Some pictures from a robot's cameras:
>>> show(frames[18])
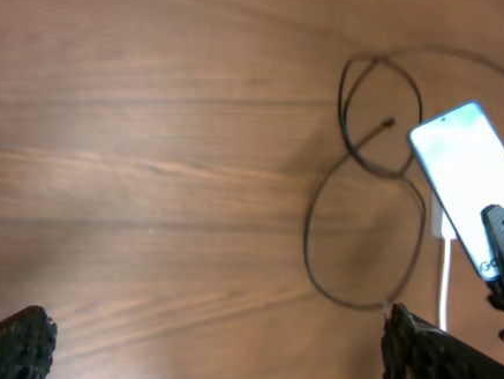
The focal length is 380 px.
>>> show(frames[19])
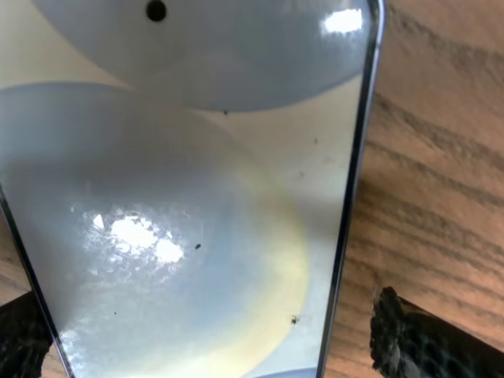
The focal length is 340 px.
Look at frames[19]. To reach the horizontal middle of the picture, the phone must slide right.
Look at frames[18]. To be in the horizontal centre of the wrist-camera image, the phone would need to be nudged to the left.
